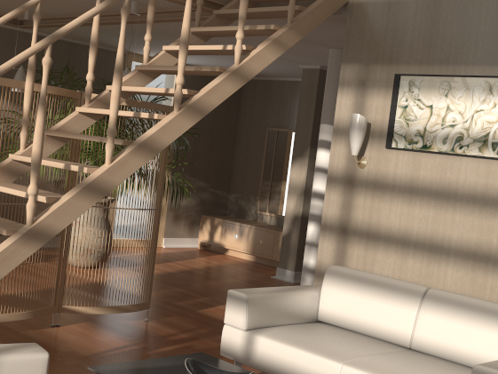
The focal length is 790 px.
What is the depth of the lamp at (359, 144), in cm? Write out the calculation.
Edges: (361, 115), (358, 167)
True size ≈ 34.6 cm
Size in the image = √((361 - 358)² + (167 - 115)²) = 52 px
Depth = focal length × true size / size in the image = 790 × 34.6 / 52 = 525.7 cm
